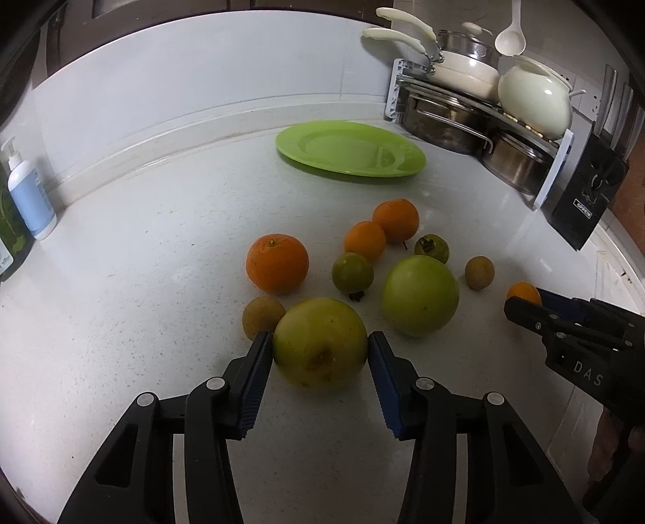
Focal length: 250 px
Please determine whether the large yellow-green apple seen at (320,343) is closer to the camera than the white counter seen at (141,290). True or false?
True.
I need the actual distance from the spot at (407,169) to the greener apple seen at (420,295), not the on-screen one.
22.2cm.
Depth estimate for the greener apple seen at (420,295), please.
12.6cm.
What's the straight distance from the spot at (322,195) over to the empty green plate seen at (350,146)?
15.0cm.
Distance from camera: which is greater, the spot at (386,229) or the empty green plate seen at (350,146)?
The empty green plate seen at (350,146).
